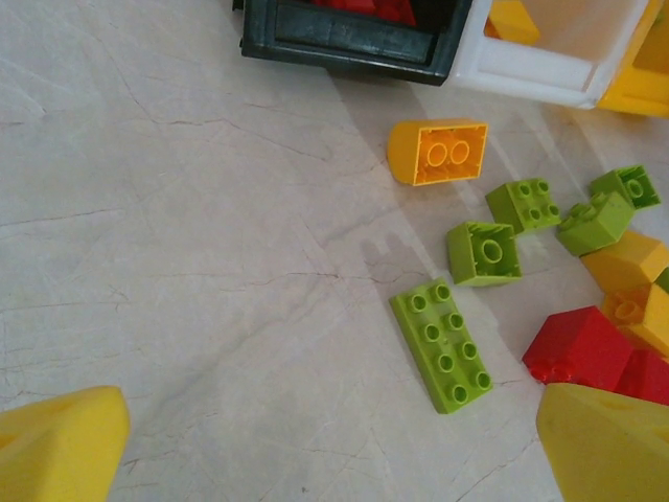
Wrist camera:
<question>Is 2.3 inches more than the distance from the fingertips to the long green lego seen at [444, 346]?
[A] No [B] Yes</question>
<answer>A</answer>
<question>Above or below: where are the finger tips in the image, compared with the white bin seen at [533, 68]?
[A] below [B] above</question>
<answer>A</answer>
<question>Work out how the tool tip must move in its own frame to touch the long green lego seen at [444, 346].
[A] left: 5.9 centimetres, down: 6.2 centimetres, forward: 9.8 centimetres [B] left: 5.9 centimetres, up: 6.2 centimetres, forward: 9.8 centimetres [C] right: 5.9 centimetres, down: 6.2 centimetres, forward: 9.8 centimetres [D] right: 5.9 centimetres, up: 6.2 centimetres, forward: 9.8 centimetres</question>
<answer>C</answer>
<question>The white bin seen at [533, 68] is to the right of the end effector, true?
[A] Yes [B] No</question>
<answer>A</answer>
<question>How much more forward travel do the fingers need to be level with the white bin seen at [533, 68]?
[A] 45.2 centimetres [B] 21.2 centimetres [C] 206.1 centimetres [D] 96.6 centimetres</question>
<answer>B</answer>
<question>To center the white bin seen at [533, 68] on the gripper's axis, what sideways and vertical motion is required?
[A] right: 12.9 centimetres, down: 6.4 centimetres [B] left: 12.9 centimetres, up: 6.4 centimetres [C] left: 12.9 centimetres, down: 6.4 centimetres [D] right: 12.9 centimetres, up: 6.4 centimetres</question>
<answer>D</answer>
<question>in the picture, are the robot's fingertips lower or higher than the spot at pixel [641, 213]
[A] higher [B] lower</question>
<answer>B</answer>
